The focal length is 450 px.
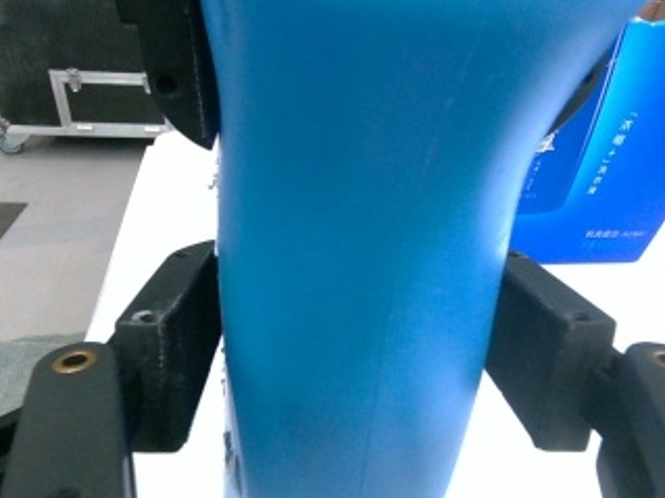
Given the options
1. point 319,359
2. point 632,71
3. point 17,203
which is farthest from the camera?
point 17,203

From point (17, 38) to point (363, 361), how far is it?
195.2 centimetres

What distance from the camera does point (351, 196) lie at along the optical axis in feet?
0.166

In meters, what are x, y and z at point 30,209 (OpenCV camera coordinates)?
(-0.975, -0.128, 1.387)

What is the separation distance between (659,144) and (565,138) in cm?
6.5

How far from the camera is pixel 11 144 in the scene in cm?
163.8

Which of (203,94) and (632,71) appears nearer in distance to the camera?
(203,94)

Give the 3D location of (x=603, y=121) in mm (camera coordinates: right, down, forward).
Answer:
(159, -75, 277)

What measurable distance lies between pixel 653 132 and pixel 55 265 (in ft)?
4.311

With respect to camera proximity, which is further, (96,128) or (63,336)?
(96,128)

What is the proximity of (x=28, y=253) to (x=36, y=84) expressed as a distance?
0.749 meters

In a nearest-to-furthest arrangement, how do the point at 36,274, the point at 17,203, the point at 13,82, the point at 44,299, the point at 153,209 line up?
the point at 153,209 → the point at 44,299 → the point at 36,274 → the point at 17,203 → the point at 13,82

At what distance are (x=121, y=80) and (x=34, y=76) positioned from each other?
316mm

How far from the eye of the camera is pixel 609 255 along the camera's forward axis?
1.138ft

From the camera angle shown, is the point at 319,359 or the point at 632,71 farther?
the point at 632,71

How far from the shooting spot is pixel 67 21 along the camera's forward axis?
1.477m

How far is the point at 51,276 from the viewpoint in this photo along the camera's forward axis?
1147 millimetres

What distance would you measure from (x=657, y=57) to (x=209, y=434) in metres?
0.303

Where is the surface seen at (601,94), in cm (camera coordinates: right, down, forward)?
(15.1, -8.7, 26.5)

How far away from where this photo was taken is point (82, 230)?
132.7cm

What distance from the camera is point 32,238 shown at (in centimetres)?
126.5

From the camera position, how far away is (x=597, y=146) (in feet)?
0.940

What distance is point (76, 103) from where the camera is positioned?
1623 mm
